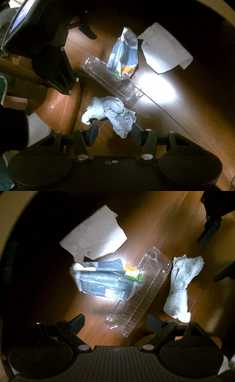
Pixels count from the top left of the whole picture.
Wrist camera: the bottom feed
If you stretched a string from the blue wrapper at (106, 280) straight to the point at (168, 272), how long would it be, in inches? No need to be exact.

5 inches or so.

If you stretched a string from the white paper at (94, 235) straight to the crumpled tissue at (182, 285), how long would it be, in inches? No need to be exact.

7 inches or so.

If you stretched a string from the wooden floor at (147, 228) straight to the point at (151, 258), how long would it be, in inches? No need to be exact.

3 inches or so.

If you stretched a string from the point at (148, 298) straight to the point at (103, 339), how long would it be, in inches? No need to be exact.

5 inches or so.

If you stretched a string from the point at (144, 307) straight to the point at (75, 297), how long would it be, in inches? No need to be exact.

6 inches or so.

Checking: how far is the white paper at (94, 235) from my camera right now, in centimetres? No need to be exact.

Approximately 20 centimetres.

